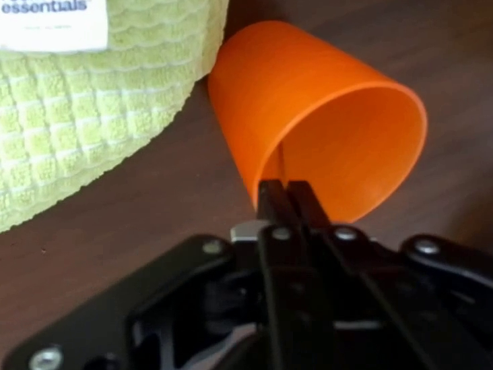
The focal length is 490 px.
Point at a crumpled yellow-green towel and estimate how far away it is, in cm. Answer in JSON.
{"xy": [65, 106], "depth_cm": 17.8}
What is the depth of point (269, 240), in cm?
12.5
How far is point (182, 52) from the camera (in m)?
0.169
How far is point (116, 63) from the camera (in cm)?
16.9
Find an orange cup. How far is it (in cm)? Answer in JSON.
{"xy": [274, 87], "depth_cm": 18.6}
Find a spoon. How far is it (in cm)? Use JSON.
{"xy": [280, 162], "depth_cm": 23.2}
